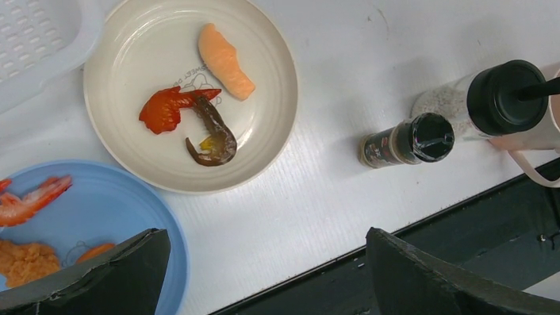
Prompt: what's the side-to-side gap from the fingers to the cream plate seen at <144, 61>
Tell me briefly.
Response: Maybe 12.0 cm to the left.

Prompt: How far forward, along the gripper's axis, is the spice bottle seen at <415, 143> from the tips of the jaws? Tell me briefly.
Response: About 12.7 cm.

Prompt: Determine the axial distance between the fingertips and the cream plate seen at <144, 61>. Tell me briefly.
Response: 22.8 cm more.

Prompt: How far must I translate sideways so my jaws align with the blue plate seen at <112, 206>? Tell me briefly.
Response: About 15.0 cm to the left.

Prompt: how far do I still have to push forward to be even with the blue plate seen at <112, 206>
Tell me briefly.
Response: Around 11.9 cm to go.

Prompt: what's the side-to-side gap from the fingers to the spice bottle seen at <415, 143>
Tell me briefly.
Response: Looks like 11.8 cm to the right.

